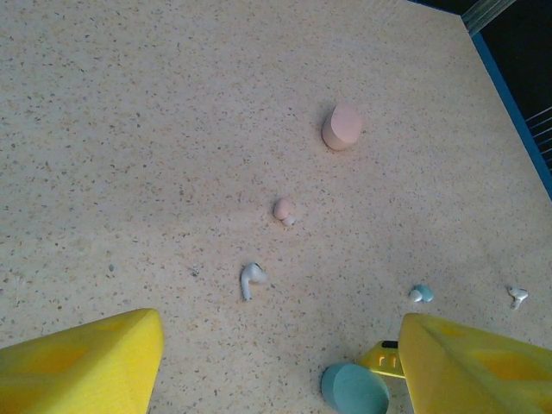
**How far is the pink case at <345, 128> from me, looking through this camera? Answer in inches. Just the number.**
15.2

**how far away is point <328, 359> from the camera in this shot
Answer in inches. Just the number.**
12.0

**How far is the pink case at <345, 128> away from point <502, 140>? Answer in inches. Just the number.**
15.1

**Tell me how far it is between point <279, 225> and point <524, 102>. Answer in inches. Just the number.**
25.6

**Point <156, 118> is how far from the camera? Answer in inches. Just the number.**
12.4

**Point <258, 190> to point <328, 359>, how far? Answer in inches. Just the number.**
6.8

